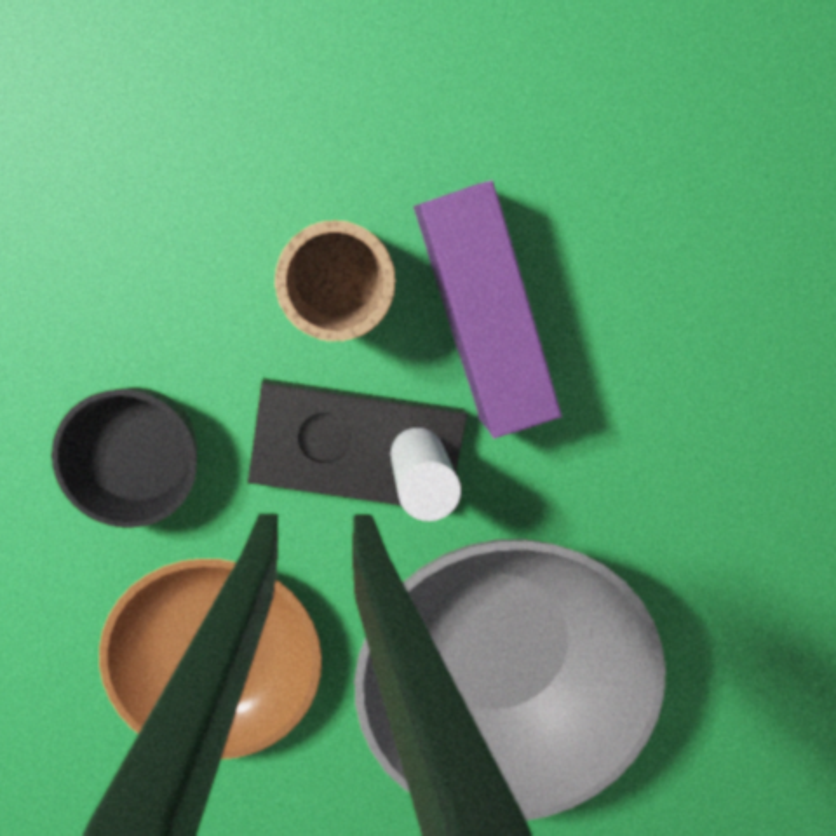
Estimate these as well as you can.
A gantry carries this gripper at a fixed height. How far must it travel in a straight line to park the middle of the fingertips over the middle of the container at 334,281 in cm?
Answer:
~4.1 centimetres
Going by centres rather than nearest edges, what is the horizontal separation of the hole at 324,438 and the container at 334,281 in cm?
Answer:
~5.9 centimetres
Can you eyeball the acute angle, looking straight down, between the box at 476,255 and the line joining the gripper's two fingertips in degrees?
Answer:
~70 degrees
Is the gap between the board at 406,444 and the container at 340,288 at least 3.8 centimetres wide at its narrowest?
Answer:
no
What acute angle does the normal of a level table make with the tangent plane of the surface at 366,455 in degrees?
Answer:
~90 degrees
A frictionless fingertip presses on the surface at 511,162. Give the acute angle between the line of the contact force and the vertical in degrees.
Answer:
~0 degrees
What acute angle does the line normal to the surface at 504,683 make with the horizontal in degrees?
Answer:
~90 degrees
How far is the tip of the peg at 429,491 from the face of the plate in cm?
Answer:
~4.4 centimetres
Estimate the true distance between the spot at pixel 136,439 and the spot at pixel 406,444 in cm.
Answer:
~10.0 centimetres
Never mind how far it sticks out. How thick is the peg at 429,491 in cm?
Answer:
~1.9 centimetres
